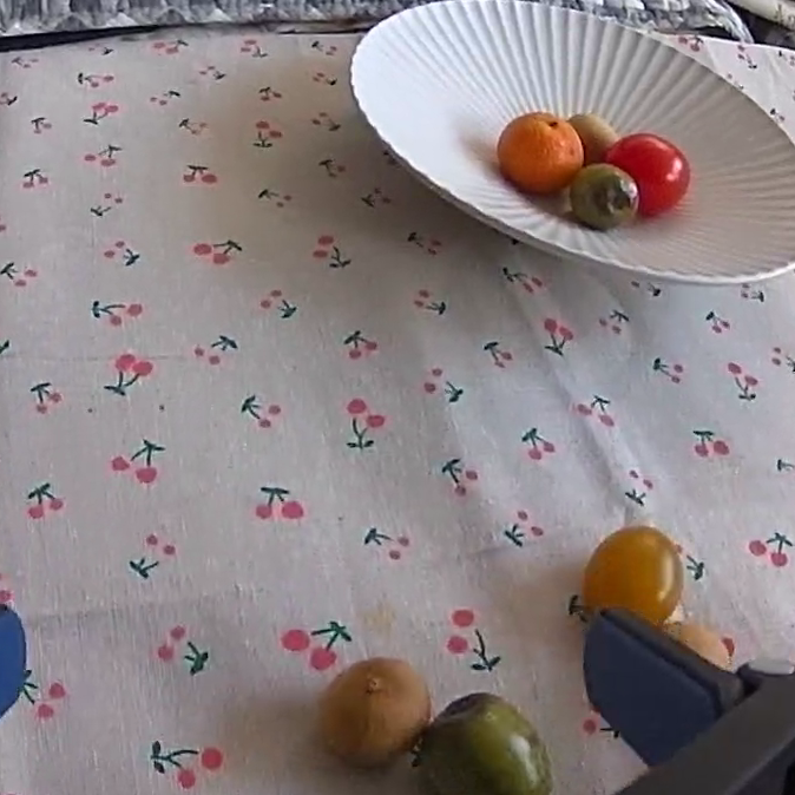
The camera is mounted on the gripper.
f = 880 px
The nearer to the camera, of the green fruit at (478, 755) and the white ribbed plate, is the green fruit.
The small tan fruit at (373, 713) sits 197 mm from the camera.
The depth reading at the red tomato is 343 mm.
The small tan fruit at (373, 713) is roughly 27 mm across.
